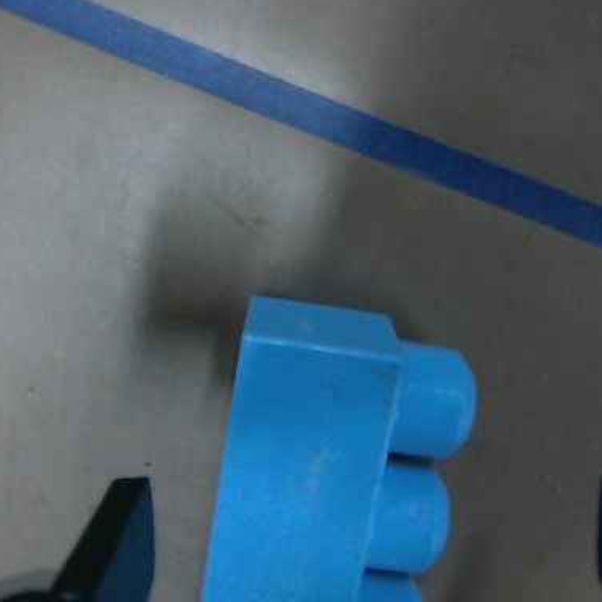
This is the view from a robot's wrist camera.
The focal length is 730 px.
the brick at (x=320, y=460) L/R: Left
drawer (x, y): Not in frame
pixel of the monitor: Not in this picture
